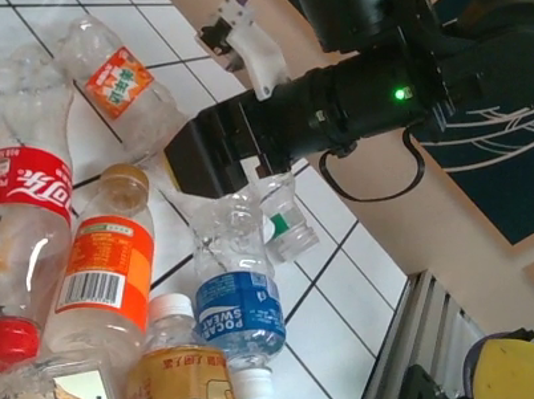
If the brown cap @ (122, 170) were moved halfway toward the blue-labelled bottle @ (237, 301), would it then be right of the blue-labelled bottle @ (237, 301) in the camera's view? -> No
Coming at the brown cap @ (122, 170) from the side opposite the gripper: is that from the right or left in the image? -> Left
